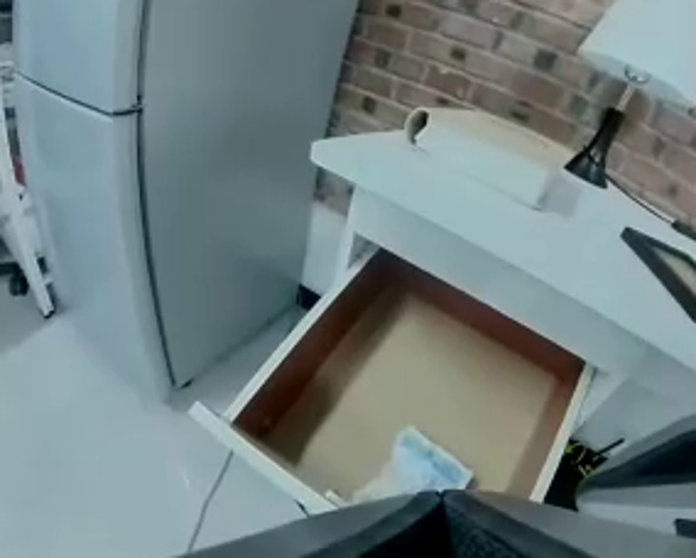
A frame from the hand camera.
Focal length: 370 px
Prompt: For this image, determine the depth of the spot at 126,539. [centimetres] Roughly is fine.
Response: Roughly 61 cm.

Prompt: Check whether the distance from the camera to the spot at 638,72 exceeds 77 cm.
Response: no

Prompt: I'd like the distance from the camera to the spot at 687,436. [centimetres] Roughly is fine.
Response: It's 14 cm away.

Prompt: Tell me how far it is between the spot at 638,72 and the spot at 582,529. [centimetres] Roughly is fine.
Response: It comes to 71 cm.

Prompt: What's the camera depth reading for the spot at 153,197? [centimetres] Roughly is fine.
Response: The spot at 153,197 sits about 62 cm away.

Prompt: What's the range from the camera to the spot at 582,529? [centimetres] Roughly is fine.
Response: Estimated at 6 cm.

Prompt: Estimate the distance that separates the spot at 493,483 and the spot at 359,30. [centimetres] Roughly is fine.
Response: I'd say 99 cm.

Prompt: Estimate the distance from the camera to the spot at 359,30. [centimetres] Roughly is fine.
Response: Around 85 cm.

